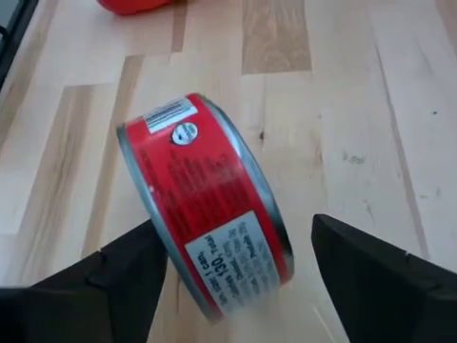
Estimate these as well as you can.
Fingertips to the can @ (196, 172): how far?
The can @ (196, 172) is located 3 cm from the end effector's fingertips.
